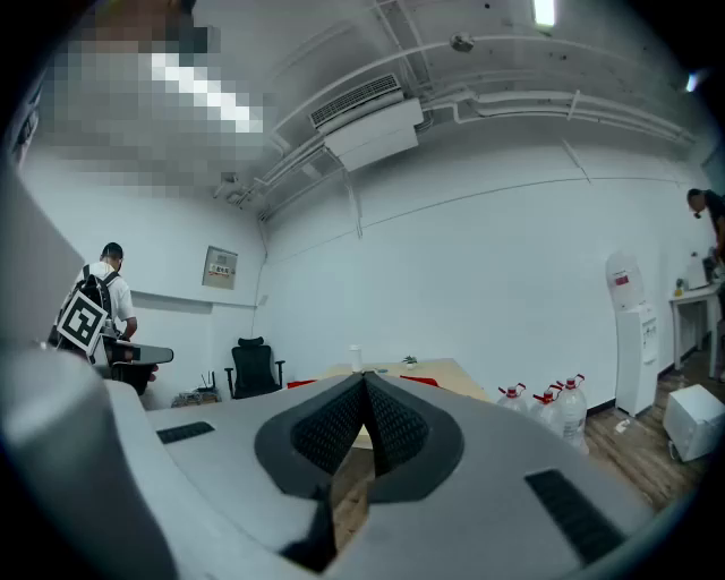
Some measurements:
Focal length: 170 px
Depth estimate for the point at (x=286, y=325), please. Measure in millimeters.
2122mm

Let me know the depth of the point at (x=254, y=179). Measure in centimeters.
197.4cm

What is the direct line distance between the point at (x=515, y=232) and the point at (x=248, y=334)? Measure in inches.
130.8in

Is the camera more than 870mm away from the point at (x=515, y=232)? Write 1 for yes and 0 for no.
1

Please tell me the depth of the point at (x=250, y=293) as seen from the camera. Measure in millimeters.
2291mm

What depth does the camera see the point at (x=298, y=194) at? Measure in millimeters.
2259mm

